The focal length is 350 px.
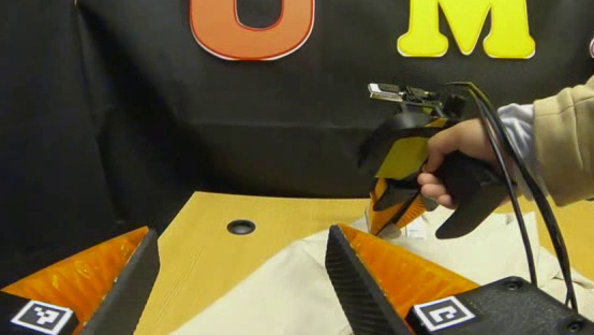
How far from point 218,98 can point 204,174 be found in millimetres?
224

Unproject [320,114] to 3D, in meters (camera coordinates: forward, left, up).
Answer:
(0.720, -0.050, 0.126)

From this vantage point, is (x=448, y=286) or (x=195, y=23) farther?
(x=195, y=23)

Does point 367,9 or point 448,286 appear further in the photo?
point 367,9

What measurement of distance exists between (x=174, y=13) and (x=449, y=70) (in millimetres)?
623

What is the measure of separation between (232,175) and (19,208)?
527 mm

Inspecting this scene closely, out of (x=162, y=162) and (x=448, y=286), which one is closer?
(x=448, y=286)

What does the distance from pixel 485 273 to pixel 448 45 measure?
505 millimetres

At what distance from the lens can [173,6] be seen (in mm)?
639

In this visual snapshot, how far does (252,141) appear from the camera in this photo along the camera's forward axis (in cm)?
75.3

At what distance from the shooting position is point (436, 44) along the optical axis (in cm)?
63.2

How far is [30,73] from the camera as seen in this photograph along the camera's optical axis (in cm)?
55.0

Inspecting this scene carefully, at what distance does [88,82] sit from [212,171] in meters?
0.39

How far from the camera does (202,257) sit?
0.56 metres

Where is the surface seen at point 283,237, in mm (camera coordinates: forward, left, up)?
(633, 21, -150)

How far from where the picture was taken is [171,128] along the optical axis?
2.490 feet

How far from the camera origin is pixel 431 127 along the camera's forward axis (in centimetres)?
30.8

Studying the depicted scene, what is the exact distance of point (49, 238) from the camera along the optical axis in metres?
0.69

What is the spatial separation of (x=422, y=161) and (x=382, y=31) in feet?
1.38

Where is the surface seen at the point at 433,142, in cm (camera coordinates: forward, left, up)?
(31.2, -13.1, 2.1)

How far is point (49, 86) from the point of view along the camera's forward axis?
0.60 meters
